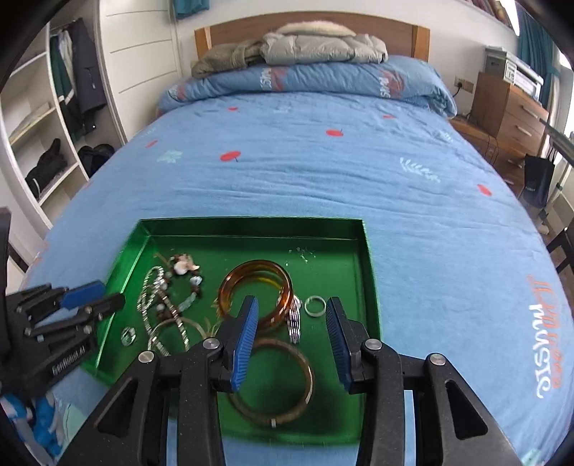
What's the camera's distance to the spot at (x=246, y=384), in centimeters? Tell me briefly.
Approximately 16 centimetres.

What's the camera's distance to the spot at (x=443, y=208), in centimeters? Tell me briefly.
Approximately 30 centimetres.

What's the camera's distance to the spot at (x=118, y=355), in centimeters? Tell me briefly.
Approximately 17 centimetres.

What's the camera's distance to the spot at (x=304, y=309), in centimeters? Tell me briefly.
Approximately 20 centimetres.

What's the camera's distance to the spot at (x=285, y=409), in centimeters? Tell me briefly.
Approximately 14 centimetres.

